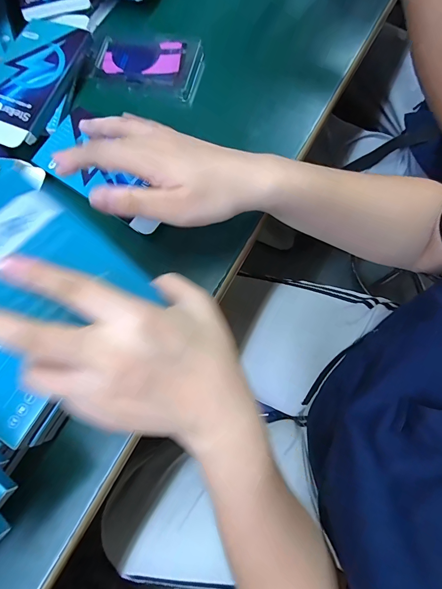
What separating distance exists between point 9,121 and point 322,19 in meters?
0.42

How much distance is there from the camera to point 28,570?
0.806 feet

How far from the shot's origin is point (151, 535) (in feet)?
1.54

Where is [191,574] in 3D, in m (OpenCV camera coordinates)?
(-0.040, 0.376, 0.435)

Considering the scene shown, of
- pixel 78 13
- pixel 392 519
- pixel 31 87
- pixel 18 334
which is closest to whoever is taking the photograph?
pixel 18 334

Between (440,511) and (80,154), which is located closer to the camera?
(440,511)

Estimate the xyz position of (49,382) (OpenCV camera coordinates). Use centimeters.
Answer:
(-9.4, 4.8, 17.8)

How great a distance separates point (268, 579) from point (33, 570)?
0.584 feet

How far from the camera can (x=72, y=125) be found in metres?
0.34

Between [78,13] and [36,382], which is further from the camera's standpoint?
[78,13]

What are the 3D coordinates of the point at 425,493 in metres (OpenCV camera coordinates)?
(0.128, 0.125, 0.204)

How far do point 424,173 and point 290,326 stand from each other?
1.045 ft

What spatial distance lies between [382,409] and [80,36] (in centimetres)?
47.8

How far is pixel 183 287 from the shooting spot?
23.0cm

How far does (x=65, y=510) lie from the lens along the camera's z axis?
11.11 inches

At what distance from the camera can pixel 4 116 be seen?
0.33 metres

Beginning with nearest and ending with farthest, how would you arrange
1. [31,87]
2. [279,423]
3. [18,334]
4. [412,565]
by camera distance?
[18,334] < [412,565] < [31,87] < [279,423]

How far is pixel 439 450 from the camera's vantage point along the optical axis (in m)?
0.21

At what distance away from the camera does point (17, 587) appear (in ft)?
0.79

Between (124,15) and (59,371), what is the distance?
0.48m

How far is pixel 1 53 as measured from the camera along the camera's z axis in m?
0.36

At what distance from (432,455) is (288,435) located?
291 mm

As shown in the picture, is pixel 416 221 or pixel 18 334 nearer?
pixel 18 334
